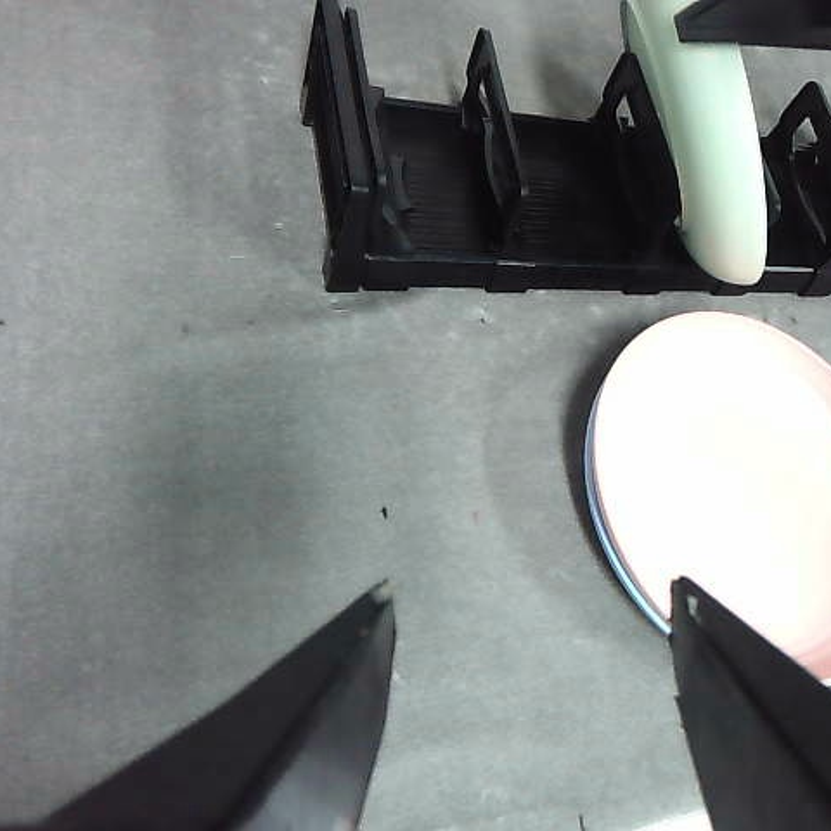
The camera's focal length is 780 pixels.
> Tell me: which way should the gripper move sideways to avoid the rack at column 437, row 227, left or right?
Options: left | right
right
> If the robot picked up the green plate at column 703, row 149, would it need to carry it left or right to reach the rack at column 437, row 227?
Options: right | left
left
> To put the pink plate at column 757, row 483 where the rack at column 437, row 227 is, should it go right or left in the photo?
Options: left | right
left
